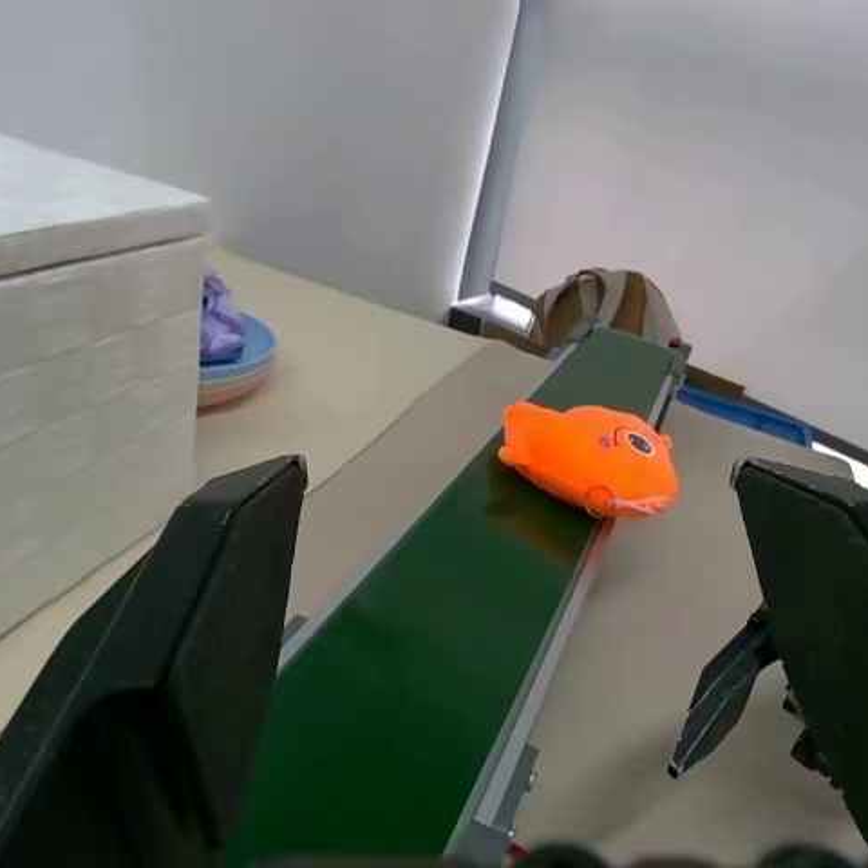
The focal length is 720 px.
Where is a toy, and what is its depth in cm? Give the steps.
Pixel: (599, 460)
Opposite edges: (499, 454), (672, 467)
Span in the image = sqrt((672 - 499)^2 + (467 - 454)^2) = 173 px
Real span ≈ 9.1 cm
Depth = focal length * real span / span in the image = 720 * 9.1 / 173 = 37.9 cm
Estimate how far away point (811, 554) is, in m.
0.084
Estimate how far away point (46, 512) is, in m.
0.313
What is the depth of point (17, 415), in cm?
28.3
